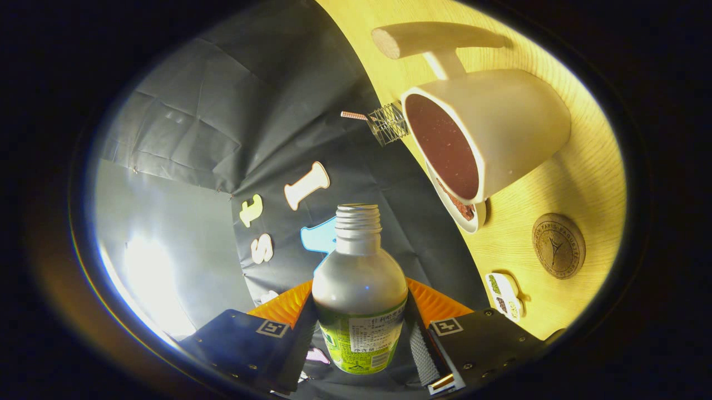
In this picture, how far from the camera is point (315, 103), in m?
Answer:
about 0.692 metres
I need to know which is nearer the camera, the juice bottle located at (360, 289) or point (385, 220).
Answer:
the juice bottle located at (360, 289)
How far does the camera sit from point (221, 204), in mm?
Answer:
about 1152 millimetres
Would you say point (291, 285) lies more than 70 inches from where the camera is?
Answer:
no
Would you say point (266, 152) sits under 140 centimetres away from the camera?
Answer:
yes
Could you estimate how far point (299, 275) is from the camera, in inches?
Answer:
about 29.3 inches
